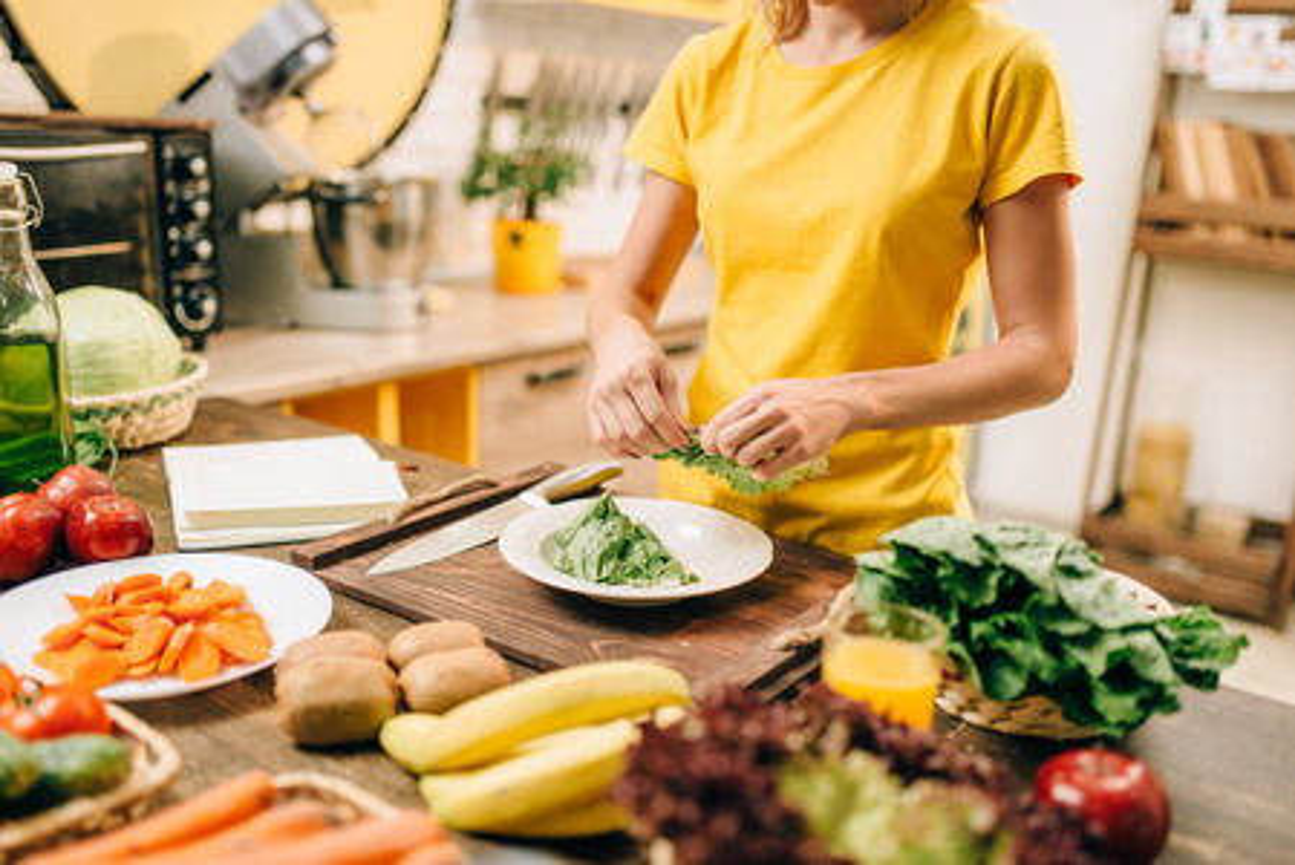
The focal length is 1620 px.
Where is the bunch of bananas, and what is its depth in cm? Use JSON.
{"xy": [535, 748], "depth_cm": 105.2}
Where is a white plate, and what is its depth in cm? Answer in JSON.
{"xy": [676, 531], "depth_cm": 146.3}
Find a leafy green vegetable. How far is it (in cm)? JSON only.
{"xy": [1045, 621], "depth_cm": 109.2}
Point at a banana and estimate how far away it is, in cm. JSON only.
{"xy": [543, 710], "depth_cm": 104.6}
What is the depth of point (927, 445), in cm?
156.8
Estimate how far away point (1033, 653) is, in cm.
108.7
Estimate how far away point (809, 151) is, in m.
1.52
